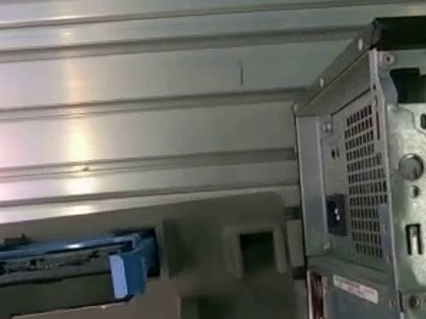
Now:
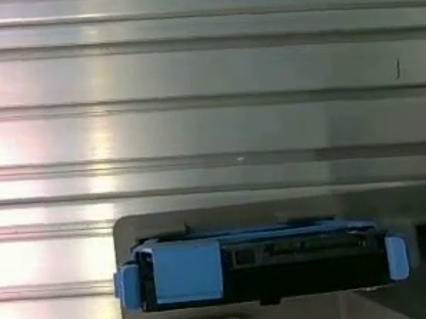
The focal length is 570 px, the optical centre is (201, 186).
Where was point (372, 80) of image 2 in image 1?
[215, 87]
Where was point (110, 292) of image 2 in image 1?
out of view
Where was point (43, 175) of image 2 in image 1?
out of view
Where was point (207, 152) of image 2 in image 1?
[49, 162]
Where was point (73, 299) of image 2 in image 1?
out of view
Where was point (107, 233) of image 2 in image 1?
out of view
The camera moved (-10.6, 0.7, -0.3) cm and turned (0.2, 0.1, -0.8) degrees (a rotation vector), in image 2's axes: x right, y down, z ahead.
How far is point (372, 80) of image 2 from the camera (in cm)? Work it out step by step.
Same point in image 1: (215, 87)
Lens distortion: small
With the camera's turn undone = (215, 87) rotated by (-0.2, -0.1, 0.8) degrees = (215, 89)
Disparity in x = 215 − 372 = -157 px
Pixels from centre = 215 − 201 = 14 px
Depth = (focal length × move right − pixels from centre × move ahead) / disparity = (570 × (-10.6) − 14 × (-0.3)) / (-157) = (-6042 − (-4.2)) / (-157) = -6037.8 / (-157) = 38.5 cm
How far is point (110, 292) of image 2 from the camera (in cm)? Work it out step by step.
Same point in image 1: out of view, so can't triangulate
Depth ≈ 37.6 cm
